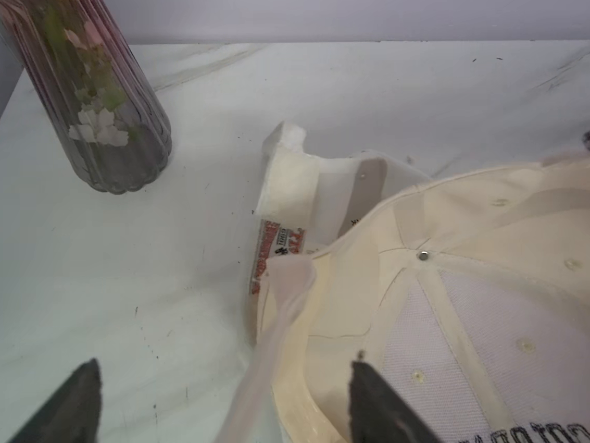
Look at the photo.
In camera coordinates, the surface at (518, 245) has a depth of 24.8 cm.
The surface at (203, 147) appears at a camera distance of 35.1 cm.
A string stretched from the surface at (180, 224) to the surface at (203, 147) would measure 8.5 cm.
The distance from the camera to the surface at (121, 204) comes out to 31.5 cm.
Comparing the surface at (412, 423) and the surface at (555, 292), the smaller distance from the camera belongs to the surface at (412, 423).
